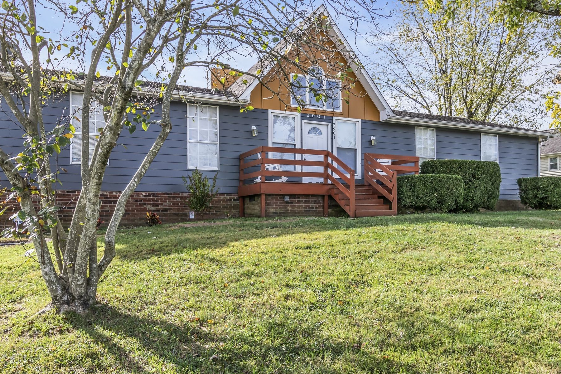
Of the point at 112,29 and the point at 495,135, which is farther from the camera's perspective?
the point at 495,135

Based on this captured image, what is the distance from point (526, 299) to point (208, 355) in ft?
11.9

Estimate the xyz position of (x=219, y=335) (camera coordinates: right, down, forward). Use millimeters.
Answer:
(-576, 1402, 3794)

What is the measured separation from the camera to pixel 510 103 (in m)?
22.5

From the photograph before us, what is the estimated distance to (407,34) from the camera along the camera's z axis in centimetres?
2282

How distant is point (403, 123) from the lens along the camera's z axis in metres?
14.2

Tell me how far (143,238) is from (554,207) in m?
14.5

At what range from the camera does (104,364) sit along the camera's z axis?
3.36 m

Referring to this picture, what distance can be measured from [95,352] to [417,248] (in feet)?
15.7

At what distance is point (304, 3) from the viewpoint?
180 inches

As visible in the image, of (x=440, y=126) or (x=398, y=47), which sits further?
(x=398, y=47)

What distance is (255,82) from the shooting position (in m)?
11.6

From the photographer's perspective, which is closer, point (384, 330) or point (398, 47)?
point (384, 330)

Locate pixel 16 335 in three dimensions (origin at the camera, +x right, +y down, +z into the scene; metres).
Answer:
(-2.49, 1.40, 3.83)

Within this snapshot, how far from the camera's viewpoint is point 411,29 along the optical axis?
22.9 m

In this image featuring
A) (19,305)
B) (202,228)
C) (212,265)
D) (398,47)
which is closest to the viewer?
(19,305)

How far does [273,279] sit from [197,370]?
1860 mm

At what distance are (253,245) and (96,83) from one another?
6.00m

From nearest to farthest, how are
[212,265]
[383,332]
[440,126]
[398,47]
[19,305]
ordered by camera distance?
[383,332], [19,305], [212,265], [440,126], [398,47]

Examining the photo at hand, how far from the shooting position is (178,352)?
3532 mm

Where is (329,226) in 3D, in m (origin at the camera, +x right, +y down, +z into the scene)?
(1.00, 0.80, 8.16)

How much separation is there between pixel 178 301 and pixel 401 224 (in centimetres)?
518

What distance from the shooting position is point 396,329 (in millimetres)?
3911
